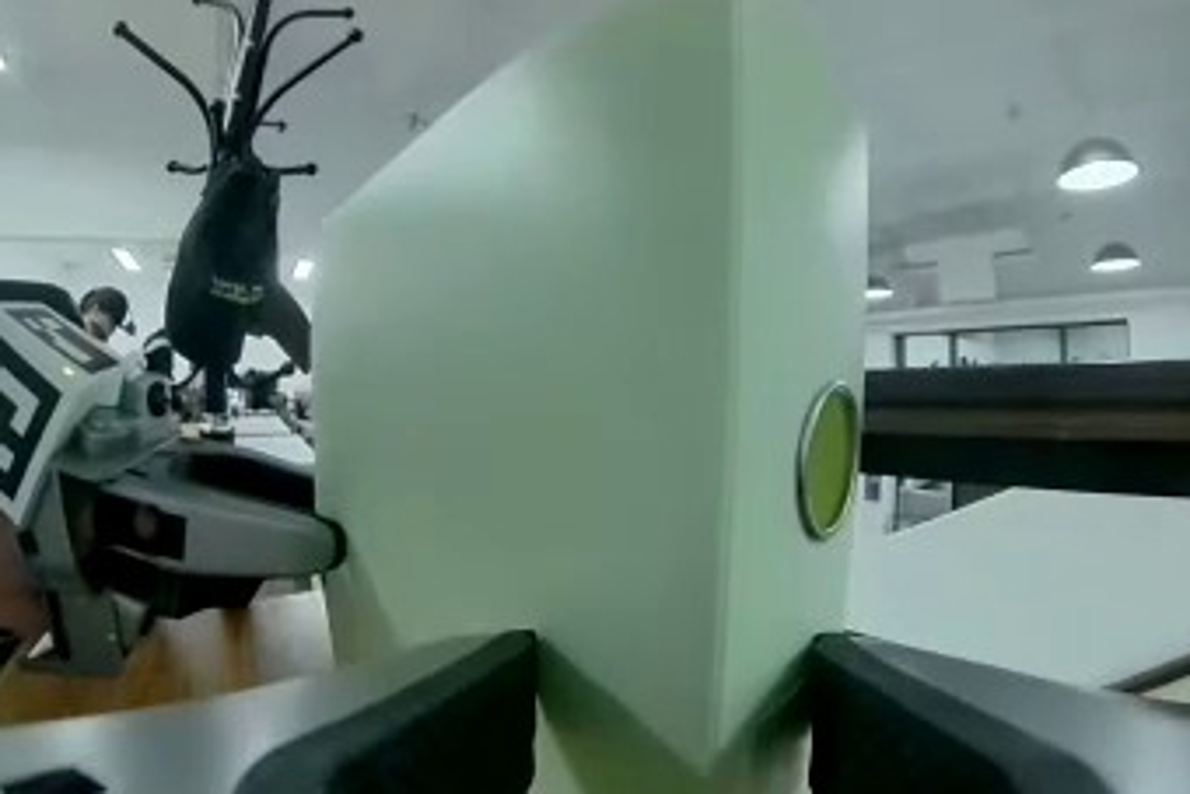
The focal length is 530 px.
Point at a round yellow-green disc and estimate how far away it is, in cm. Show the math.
Position in the image: (831, 459)
Edge pixels: (827, 386), (827, 540)
Size in pixels = 540 - 386 = 154 px
Real size ≈ 3.1 cm
Distance from the camera = focal length · real size / size in pixels = 530 · 3.1 / 154 = 10.7 cm
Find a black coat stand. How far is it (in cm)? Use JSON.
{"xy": [243, 159], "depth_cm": 57.4}
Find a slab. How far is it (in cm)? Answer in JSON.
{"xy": [589, 435], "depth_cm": 10.0}
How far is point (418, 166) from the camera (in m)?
0.14
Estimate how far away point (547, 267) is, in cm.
10.5
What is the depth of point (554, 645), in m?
0.11
